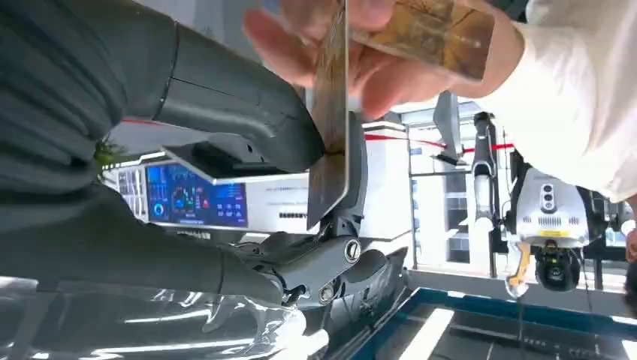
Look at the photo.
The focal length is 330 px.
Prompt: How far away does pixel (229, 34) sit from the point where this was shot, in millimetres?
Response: Looks like 1193 millimetres.

